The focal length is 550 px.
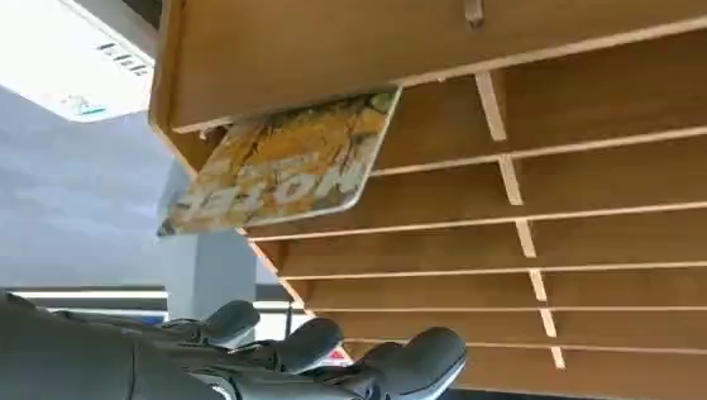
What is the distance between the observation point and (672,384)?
21.6 cm

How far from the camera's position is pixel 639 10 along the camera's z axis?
11.5 centimetres

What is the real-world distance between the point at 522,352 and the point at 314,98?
155 mm

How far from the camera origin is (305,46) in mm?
150

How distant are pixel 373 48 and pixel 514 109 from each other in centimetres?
4.0

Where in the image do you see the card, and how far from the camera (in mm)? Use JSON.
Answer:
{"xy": [282, 165], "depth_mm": 130}

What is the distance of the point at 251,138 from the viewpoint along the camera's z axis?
0.490ft

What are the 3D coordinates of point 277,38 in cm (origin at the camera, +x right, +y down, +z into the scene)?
(-2.2, -4.6, 15.5)

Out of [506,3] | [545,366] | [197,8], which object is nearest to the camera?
[506,3]

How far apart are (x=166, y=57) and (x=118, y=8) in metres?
0.03

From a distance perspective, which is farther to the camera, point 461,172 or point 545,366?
point 545,366

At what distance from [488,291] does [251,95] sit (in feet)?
0.37

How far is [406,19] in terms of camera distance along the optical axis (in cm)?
13.7

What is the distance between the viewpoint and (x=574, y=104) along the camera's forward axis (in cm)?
14.1

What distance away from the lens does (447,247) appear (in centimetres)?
19.3

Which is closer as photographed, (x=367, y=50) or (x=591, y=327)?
(x=367, y=50)

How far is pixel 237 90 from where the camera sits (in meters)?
0.16

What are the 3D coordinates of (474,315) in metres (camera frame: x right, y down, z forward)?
(0.048, 0.047, 0.226)
